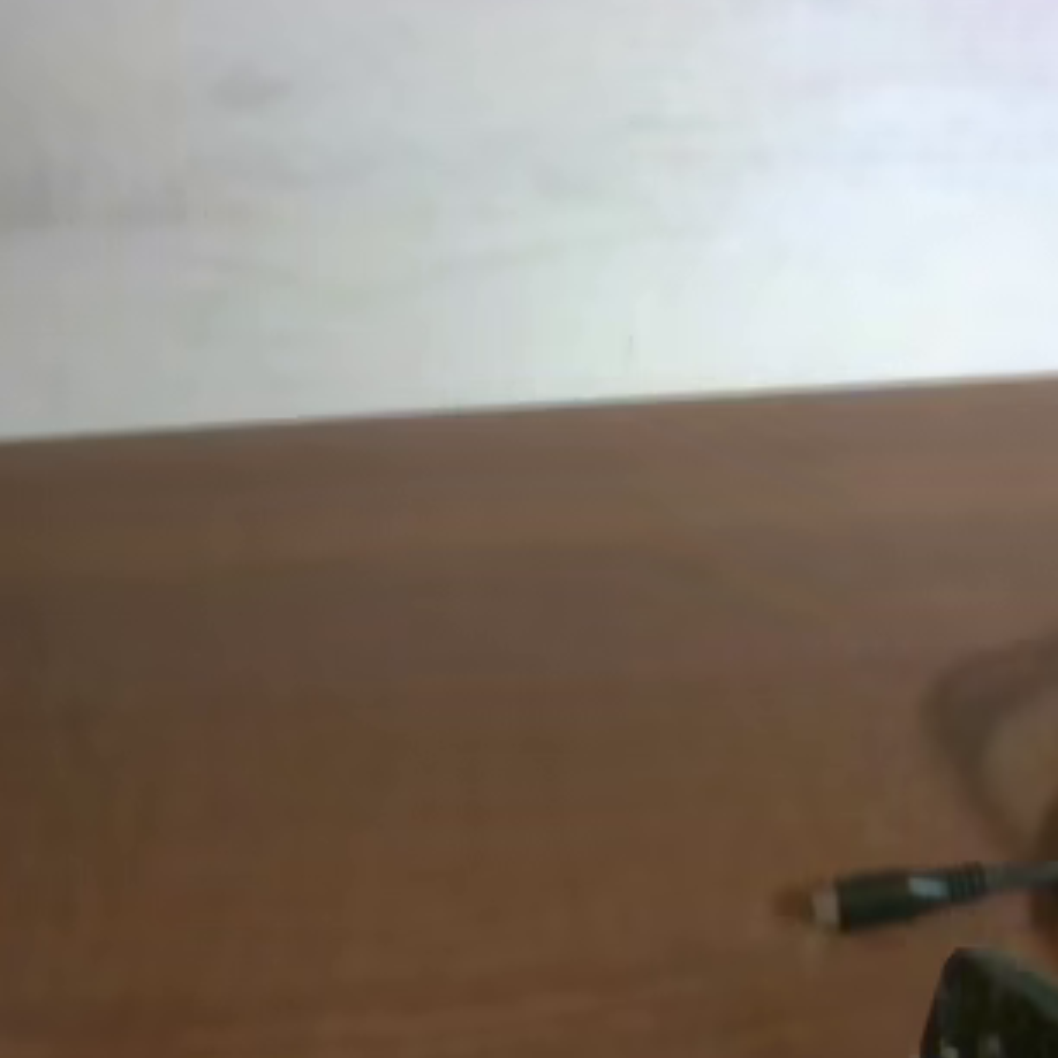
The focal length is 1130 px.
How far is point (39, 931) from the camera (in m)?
0.319
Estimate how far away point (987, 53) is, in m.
0.537
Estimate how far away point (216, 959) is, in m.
0.307
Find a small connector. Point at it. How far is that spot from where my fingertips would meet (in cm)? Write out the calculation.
Where the fingertips would meet: pixel (399, 997), depth ≈ 9.5 cm
Small connector: pixel (873, 897), depth ≈ 30.4 cm
Ahead = object depth - fingertip depth = 30.4 - 9.5 = 20.9 cm
Right of the fingertips ≈ 12.7 cm
Down from the fingertips ≈ 4.7 cm
Total distance = √(ahead² + right² + down²) = √(20.9² + 12.7² + 4.7²) = 24.9 cm
